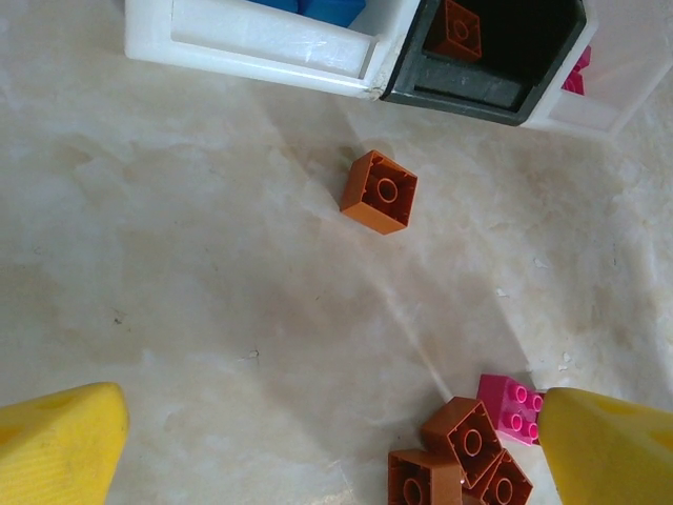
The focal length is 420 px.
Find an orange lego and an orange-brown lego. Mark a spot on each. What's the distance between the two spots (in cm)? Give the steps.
Orange lego: at (459, 431), depth ≈ 21.4 cm
Orange-brown lego: at (376, 199), depth ≈ 21.2 cm
Offset in the image plane ≈ 12.8 cm
Depth offset = 21.4 - 21.2 = 0.2 cm
Total distance = √(offset in the image plane² + depth offset²) = √(12.8² + 0.2²) = 12.8 cm
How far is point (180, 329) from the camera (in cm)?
17.2
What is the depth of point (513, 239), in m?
0.30
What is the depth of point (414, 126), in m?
0.27
